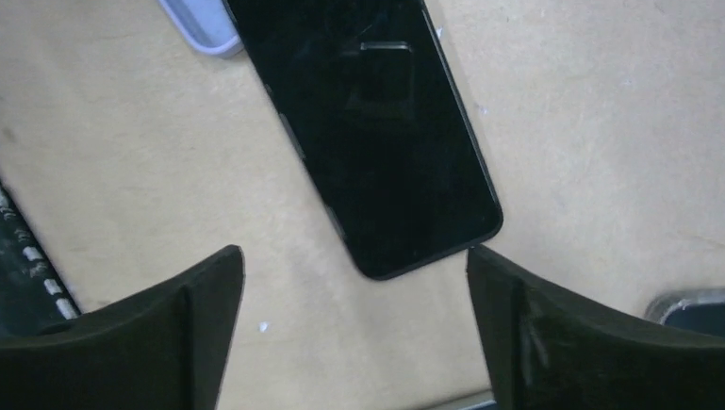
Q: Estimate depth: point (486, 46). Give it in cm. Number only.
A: 17.1
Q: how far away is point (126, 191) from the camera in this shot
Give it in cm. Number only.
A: 20.6
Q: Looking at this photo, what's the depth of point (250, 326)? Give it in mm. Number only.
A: 217
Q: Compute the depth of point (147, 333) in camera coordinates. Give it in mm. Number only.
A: 80
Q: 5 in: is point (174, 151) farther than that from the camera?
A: Yep.
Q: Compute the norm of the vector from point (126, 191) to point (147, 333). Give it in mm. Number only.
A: 151
